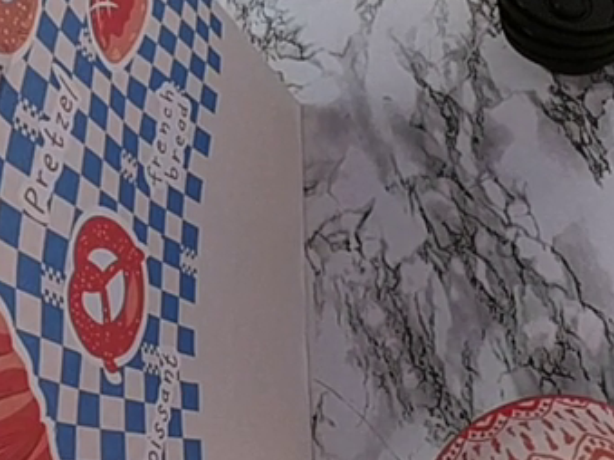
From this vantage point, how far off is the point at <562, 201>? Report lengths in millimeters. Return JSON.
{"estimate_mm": 324}
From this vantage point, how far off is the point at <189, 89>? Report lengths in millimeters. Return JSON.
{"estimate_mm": 280}
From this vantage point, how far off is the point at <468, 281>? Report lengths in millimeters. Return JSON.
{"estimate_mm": 330}
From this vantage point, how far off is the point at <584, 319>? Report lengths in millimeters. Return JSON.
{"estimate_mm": 298}
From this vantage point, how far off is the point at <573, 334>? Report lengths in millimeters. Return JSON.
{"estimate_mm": 298}
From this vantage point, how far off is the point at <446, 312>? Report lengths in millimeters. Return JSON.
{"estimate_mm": 329}
